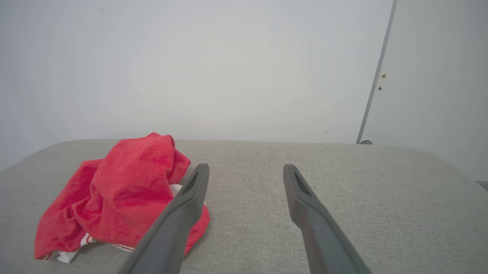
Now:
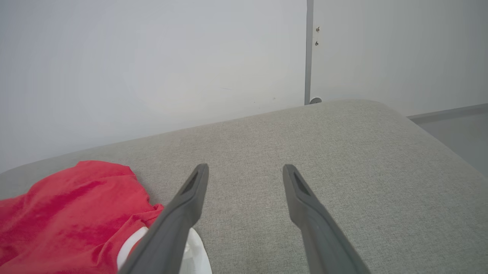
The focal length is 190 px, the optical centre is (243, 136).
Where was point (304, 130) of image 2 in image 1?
[365, 168]
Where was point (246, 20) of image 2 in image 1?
[318, 55]
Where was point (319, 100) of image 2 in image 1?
[370, 143]
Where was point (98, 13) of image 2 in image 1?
[192, 27]
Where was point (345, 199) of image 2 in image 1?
[415, 246]
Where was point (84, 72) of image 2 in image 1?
[163, 73]
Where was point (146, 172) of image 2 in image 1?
hidden
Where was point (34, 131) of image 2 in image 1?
[103, 113]
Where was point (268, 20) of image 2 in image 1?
[338, 59]
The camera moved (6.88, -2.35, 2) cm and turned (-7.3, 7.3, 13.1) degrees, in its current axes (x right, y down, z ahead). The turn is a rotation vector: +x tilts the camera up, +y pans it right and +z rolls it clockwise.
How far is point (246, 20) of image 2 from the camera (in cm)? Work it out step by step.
In image 1: (318, 55)
Lens distortion: small
Corrected for the turn = (318, 55) rotated by (7.3, -7.3, -13.1) degrees = (272, 15)
Shift in x = 272 - 246 = 26 px
Pixels from centre = 272 - 243 = 29 px
Depth = (focal length * move right - pixels from centre * move ahead) / shift = (190 * 6.88 - 29 * 2) / 26 = (1307.2 - 58) / 26 = 1249.2 / 26 = 48.0 cm
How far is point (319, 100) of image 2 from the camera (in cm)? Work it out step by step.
In image 1: (370, 143)
Lens distortion: small
Corrected for the turn = (370, 143) rotated by (7.3, -7.3, -13.1) degrees = (335, 95)
Shift in x = 335 - 319 = 16 px
Pixels from centre = 335 - 243 = 92 px
Depth = (focal length * move right - pixels from centre * move ahead) / shift = (190 * 6.88 - 92 * 2) / 16 = (1307.2 - 184) / 16 = 1123.2 / 16 = 70.2 cm
